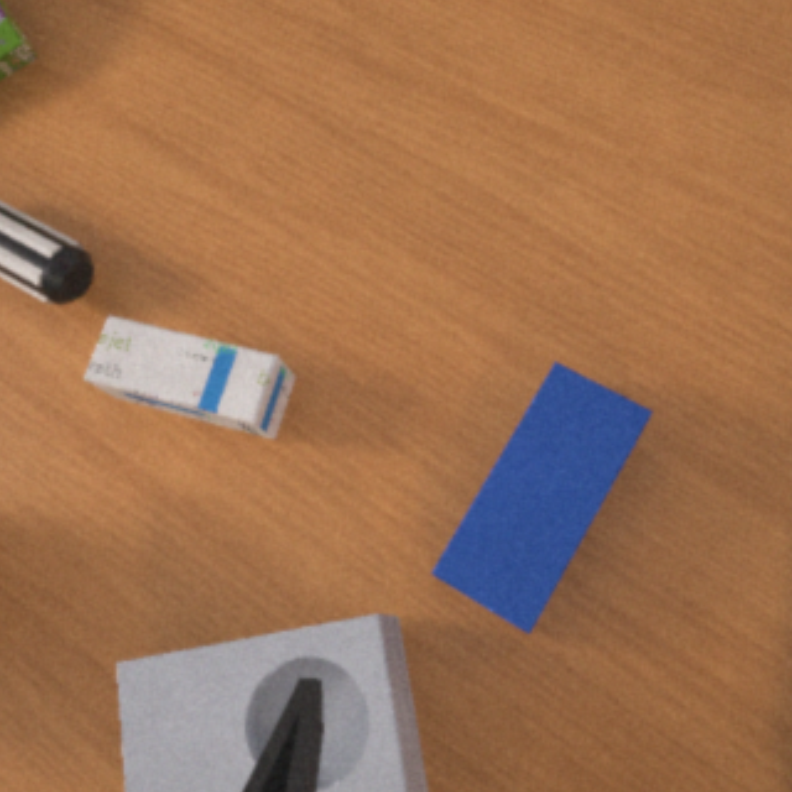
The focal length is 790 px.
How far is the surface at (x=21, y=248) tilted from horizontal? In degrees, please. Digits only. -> 7
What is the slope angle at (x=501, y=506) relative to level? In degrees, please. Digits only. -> 0
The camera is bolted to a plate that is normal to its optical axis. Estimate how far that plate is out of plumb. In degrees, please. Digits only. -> 72
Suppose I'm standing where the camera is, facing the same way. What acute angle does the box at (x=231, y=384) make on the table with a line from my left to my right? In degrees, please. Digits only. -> 16
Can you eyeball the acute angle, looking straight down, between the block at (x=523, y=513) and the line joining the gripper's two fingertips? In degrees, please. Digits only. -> 60
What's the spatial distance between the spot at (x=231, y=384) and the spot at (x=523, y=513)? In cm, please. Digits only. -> 8.3
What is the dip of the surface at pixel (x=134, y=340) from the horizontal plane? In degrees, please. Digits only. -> 0
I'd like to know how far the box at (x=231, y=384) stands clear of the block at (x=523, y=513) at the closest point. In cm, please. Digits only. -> 5.9
